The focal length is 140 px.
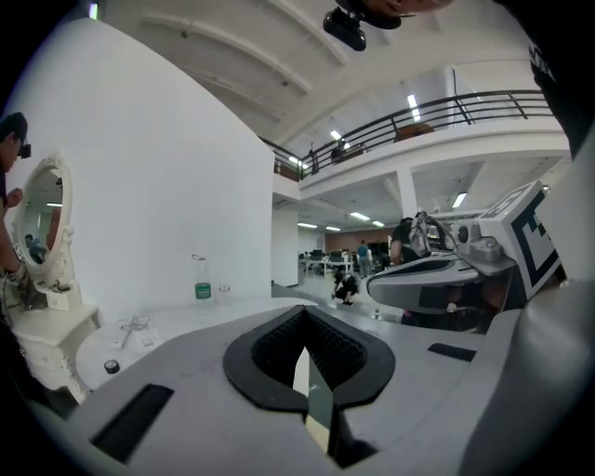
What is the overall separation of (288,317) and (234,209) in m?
1.00

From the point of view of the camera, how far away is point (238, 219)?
3.142ft

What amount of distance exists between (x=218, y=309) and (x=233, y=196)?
752mm

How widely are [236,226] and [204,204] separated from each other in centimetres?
25.7

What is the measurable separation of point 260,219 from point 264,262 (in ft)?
1.16

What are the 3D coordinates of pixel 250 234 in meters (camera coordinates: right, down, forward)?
(-0.373, -0.032, 1.034)

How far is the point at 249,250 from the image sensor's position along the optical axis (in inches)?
39.85

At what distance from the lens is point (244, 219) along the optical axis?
3.263 ft

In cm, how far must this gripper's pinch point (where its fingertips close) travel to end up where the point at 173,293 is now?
87.1

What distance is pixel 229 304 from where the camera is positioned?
2.597ft

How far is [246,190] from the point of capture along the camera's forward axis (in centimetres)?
103.3

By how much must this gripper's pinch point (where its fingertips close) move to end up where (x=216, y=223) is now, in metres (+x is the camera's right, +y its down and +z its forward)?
(-0.543, -0.152, 0.711)

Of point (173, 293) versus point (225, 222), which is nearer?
point (173, 293)

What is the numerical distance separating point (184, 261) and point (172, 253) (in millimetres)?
81

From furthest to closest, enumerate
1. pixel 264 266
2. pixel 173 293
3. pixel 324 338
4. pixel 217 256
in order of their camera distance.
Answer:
pixel 264 266
pixel 217 256
pixel 173 293
pixel 324 338

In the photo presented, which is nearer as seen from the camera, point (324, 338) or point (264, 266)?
point (324, 338)

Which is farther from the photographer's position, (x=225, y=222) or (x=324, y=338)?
(x=225, y=222)

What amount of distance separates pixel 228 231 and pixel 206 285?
37.1cm

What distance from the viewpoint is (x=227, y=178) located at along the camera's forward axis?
900 millimetres

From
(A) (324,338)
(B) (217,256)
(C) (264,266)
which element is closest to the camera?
(A) (324,338)

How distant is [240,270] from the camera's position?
3.034 ft

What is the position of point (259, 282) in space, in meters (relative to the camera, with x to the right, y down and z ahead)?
(-0.313, 0.341, 1.055)

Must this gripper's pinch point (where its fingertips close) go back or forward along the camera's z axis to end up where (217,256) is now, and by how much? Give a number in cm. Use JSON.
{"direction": "forward", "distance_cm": 69.4}

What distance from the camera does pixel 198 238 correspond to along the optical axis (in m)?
0.73

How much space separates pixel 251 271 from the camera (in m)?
1.00

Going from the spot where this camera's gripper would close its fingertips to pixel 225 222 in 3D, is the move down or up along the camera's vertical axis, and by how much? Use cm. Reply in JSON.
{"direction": "up", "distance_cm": 16.3}

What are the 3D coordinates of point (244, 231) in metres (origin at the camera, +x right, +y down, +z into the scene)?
(-0.402, -0.058, 0.993)
